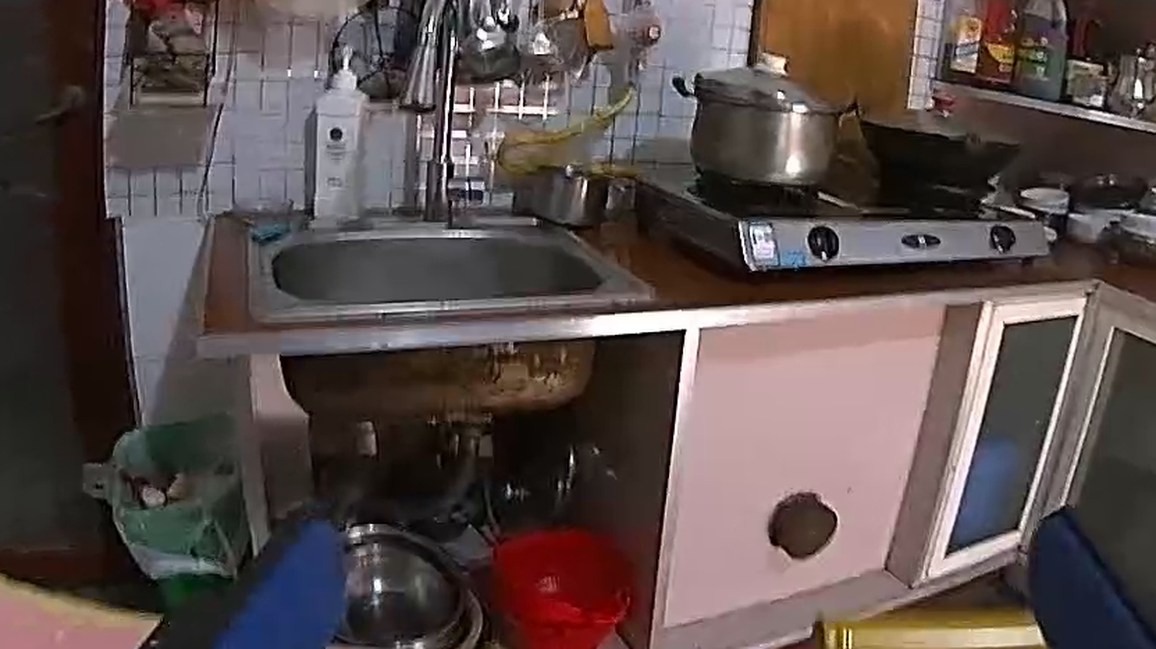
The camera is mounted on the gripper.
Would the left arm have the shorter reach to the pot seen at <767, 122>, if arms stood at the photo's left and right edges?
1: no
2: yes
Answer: 1
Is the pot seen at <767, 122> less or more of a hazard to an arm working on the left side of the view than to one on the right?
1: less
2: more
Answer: 1
